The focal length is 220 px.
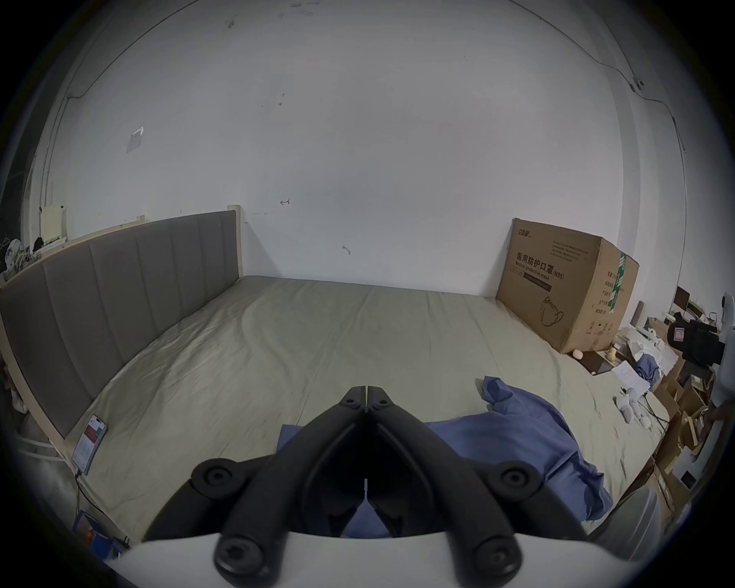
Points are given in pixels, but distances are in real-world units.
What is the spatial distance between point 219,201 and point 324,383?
3.728ft

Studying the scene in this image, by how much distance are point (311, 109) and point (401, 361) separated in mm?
1195

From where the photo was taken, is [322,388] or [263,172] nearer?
[322,388]

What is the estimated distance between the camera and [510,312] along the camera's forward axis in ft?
3.309

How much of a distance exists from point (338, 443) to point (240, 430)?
386mm

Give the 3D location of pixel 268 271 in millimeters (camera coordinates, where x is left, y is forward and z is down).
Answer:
(551, 1124, -132)

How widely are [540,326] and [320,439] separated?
1.112m

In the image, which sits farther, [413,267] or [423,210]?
[413,267]

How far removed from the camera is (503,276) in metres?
1.154

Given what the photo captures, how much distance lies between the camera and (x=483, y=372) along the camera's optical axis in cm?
54.8

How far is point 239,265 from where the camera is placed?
1.068 metres

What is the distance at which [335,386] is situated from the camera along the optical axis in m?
0.464

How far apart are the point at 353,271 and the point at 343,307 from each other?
0.336 m

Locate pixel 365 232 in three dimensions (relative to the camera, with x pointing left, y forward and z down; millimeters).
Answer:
(15, 1067, -313)

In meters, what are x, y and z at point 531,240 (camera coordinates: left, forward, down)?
(-0.852, 0.903, -0.284)

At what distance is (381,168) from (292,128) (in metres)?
0.505

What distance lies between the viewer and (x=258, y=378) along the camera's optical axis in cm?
44.4

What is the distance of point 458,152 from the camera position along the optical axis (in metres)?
0.904

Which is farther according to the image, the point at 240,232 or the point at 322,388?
the point at 240,232

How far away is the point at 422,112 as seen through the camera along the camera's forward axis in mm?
822

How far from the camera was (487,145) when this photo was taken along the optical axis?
0.877 m
